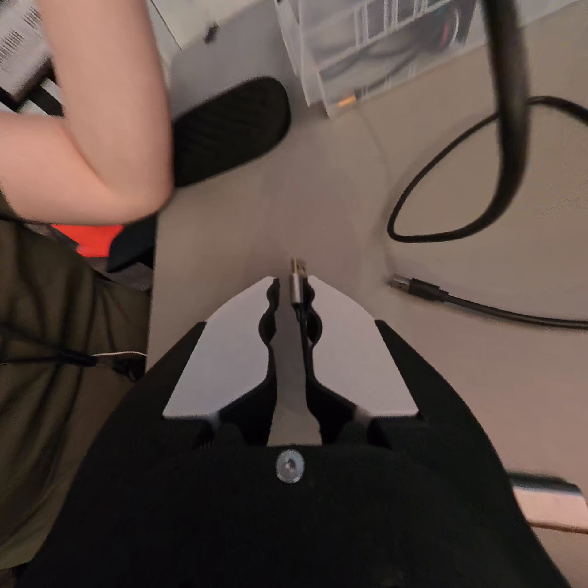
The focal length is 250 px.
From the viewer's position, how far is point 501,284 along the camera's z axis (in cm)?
16.2

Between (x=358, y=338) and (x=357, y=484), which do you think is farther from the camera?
(x=358, y=338)

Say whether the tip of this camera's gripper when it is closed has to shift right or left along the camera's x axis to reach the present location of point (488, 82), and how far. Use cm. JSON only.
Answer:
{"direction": "right", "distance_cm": 17.3}

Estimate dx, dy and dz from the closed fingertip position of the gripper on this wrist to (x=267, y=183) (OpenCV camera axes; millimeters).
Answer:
(-28, -113, 122)

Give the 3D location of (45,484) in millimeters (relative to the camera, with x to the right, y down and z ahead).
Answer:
(-228, 175, 226)

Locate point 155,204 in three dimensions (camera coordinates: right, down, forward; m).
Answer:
(-0.165, -0.106, 0.293)

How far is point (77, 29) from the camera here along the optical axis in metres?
0.172

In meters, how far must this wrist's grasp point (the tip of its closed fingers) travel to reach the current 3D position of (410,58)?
0.256

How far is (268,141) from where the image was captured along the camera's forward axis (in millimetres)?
277

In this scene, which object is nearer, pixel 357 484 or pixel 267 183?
pixel 357 484

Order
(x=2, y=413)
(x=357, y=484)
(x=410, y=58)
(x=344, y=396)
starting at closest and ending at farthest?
(x=357, y=484), (x=344, y=396), (x=2, y=413), (x=410, y=58)

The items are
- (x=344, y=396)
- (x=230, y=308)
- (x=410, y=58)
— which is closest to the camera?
(x=344, y=396)

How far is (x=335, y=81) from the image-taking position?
236 millimetres

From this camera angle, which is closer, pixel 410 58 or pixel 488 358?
pixel 488 358

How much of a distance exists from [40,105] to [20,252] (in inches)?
22.52

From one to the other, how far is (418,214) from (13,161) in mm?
360

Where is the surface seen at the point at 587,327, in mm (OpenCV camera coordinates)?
(163, 19, 137)

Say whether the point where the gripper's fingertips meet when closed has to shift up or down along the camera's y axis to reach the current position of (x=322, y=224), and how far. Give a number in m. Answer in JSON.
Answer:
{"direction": "up", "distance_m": 0.057}

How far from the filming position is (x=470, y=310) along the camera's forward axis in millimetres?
163

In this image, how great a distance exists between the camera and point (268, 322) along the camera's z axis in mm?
101

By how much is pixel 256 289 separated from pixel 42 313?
0.910 ft

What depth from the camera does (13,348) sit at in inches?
8.85

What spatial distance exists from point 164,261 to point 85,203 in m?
0.097

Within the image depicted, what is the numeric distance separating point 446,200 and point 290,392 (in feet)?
0.627

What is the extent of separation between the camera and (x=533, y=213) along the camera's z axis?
169 mm

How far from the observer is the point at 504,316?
151 millimetres

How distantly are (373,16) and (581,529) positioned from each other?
1.141 ft
